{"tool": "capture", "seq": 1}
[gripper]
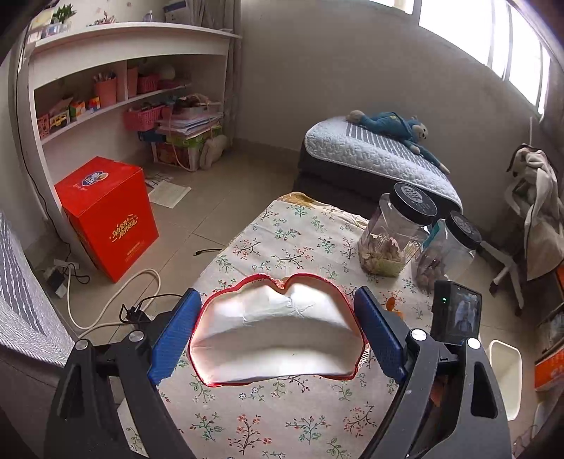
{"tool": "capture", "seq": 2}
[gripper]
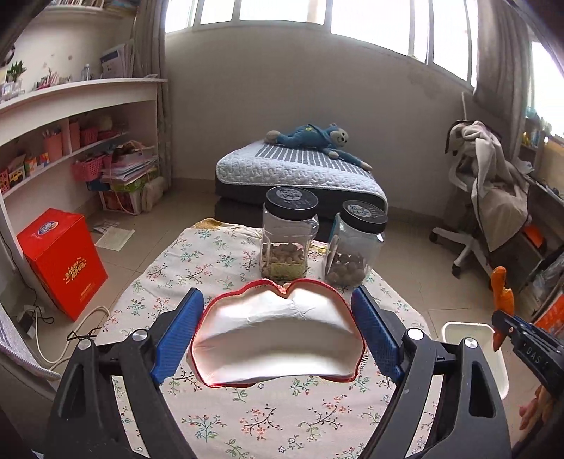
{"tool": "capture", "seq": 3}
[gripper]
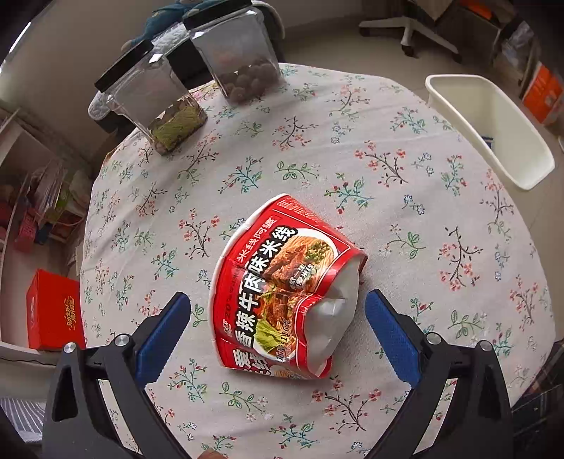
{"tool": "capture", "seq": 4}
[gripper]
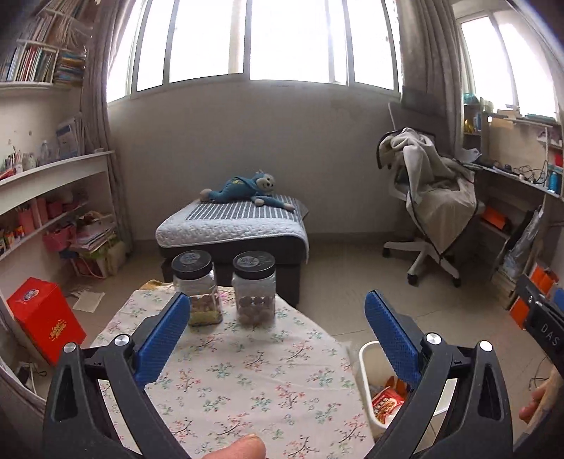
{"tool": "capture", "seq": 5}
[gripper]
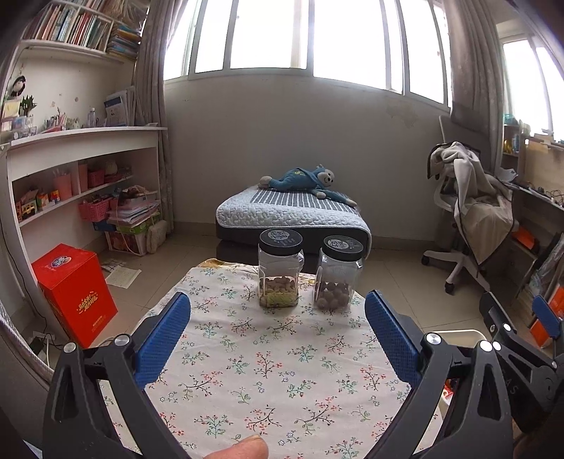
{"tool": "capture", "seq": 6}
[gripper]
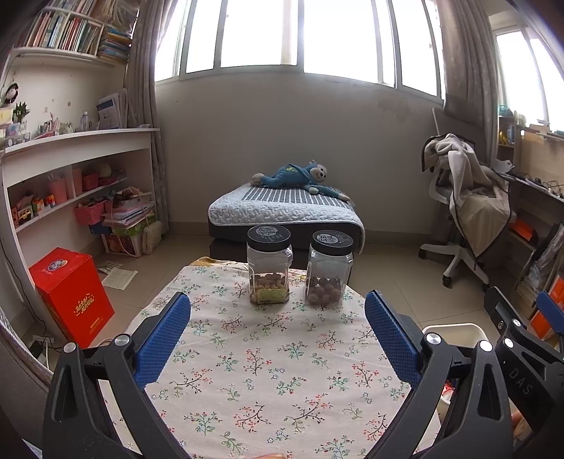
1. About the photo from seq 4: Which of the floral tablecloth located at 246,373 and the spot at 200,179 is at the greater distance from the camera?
The spot at 200,179
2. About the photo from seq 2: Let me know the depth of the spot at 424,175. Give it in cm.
113.3 cm
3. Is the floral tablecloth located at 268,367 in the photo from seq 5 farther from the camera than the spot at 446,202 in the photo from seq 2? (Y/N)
N
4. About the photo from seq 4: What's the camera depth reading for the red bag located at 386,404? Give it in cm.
35.1 cm
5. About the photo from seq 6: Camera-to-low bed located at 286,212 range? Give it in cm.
75.0 cm
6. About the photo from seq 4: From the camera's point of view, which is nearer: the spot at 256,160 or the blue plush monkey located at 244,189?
The blue plush monkey located at 244,189
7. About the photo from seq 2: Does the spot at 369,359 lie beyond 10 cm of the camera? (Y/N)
Y
